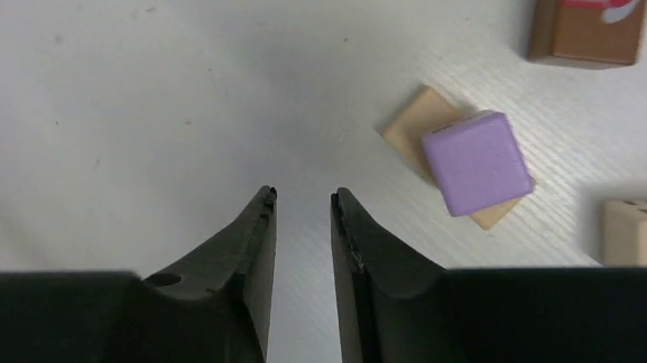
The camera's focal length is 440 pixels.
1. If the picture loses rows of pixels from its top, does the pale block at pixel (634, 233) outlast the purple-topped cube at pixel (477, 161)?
yes
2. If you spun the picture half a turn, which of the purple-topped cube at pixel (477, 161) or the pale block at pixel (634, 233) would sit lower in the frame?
the purple-topped cube
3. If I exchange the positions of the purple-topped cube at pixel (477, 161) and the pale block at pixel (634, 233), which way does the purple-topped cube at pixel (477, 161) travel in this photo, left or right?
right
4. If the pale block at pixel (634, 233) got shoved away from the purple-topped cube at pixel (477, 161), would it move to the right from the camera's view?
yes
